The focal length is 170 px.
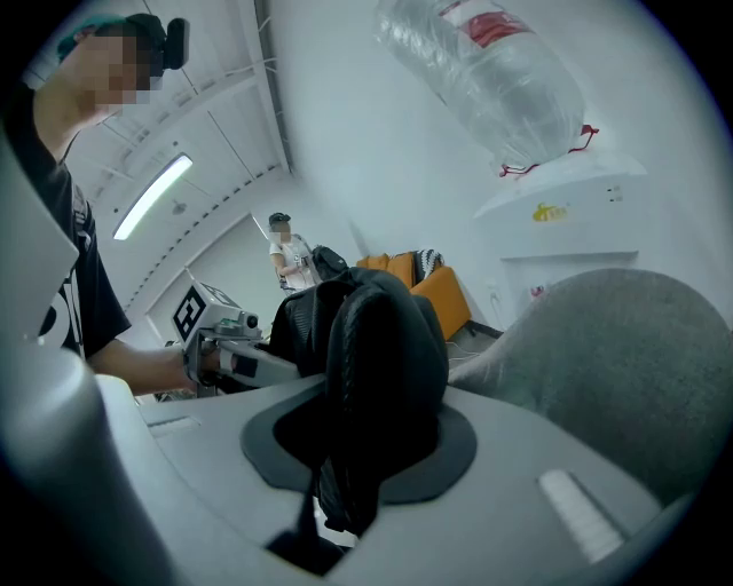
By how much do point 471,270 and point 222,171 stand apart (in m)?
3.154

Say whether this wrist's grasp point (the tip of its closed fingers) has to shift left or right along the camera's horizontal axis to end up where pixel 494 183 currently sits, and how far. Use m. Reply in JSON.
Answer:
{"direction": "right", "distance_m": 0.429}

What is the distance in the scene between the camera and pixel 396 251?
137.1 centimetres

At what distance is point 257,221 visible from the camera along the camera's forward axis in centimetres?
269.5

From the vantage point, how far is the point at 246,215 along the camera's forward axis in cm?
265.3

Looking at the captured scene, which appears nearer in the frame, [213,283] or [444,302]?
[444,302]

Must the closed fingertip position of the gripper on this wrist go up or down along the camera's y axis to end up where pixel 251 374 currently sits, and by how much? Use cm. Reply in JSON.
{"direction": "down", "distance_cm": 3.2}

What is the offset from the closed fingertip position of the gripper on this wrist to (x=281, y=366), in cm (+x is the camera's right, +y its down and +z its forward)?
(-7.3, 2.2, 4.4)

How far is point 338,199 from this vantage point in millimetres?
1755

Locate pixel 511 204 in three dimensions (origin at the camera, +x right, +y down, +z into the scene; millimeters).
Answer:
(239, -139, 215)

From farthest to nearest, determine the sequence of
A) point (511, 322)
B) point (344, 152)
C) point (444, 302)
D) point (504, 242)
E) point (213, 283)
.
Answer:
point (213, 283) → point (344, 152) → point (444, 302) → point (511, 322) → point (504, 242)

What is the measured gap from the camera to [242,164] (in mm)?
1928

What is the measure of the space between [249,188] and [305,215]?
1.178m

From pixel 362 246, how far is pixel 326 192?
0.795 metres

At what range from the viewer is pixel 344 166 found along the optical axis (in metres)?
1.209

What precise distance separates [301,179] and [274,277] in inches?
71.10

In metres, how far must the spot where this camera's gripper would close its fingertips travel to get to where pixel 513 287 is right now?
0.388

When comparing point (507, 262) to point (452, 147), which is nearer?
point (507, 262)

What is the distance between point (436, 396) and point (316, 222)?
10.626ft

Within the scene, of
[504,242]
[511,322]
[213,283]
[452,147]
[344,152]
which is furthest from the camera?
[213,283]

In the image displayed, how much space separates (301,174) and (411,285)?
2523mm

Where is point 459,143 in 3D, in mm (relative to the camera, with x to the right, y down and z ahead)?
(321, -489, 435)

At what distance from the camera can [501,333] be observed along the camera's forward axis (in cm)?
83.5

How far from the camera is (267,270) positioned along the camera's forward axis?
296.4 cm

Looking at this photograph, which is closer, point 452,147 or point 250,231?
point 452,147

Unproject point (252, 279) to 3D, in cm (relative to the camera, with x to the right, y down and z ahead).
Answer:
(-207.8, -18.2, 291.3)

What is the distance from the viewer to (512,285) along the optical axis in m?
0.305
